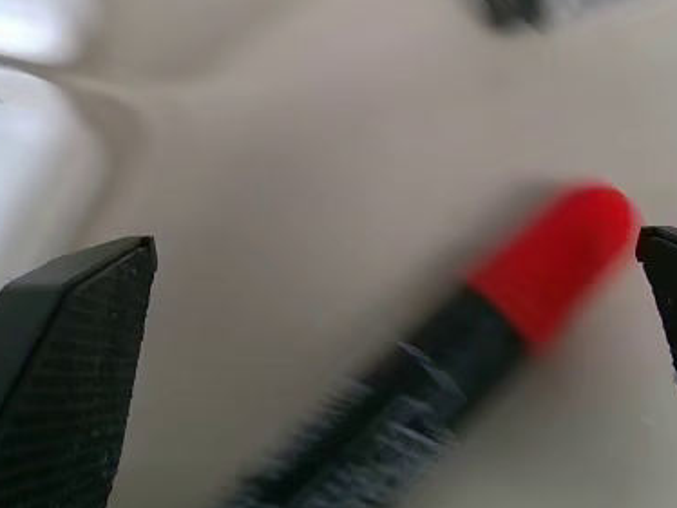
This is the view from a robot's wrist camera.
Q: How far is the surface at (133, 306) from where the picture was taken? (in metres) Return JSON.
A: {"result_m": 0.094}
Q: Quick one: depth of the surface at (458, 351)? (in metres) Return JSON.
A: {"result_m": 0.118}
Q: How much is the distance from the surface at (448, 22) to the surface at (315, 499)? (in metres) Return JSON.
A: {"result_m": 0.109}
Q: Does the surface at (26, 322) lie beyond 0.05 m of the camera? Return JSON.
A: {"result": true}
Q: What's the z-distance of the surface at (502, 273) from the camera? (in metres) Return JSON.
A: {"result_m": 0.124}
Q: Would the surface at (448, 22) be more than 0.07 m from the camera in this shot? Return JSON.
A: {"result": true}
